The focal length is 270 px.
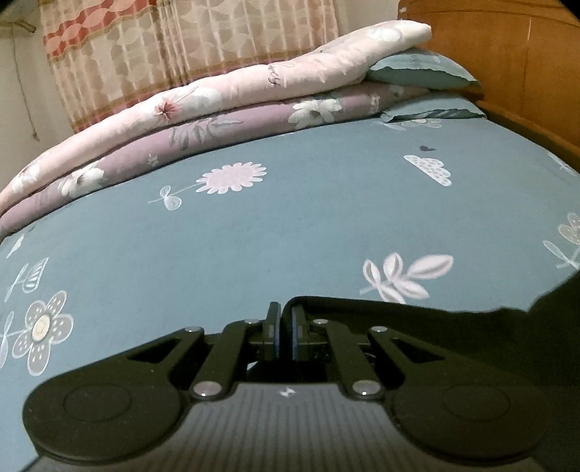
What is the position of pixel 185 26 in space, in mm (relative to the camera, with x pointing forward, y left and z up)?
(1395, 746, 1596)

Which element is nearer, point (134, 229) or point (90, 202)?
point (134, 229)

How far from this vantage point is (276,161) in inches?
22.10

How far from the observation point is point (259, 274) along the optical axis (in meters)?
0.318

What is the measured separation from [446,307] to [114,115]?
94.6 cm

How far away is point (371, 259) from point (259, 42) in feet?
6.675

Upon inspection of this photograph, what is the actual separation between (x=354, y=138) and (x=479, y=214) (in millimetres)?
375

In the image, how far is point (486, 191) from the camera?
37.6 centimetres

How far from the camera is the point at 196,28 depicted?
56.06 inches

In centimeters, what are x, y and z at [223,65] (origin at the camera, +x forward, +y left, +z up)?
(166.2, 47.6, 133.2)

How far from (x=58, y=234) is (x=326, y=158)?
0.686 meters

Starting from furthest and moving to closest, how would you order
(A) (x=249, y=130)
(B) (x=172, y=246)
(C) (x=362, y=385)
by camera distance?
(A) (x=249, y=130), (B) (x=172, y=246), (C) (x=362, y=385)

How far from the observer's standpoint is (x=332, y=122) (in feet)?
2.392

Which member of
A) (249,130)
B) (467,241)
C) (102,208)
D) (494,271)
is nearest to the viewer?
(494,271)

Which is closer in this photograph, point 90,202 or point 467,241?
point 467,241

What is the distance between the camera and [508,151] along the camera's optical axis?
49.7cm

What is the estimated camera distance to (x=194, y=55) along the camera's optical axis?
155.9 cm

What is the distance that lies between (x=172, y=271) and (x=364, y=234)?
261mm

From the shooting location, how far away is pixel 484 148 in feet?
1.675

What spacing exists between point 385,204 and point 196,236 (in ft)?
0.948

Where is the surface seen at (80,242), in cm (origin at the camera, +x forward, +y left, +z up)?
(45.4, 43.9, 0.5)

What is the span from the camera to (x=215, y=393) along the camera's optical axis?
0.199ft

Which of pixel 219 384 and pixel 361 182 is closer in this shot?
pixel 219 384
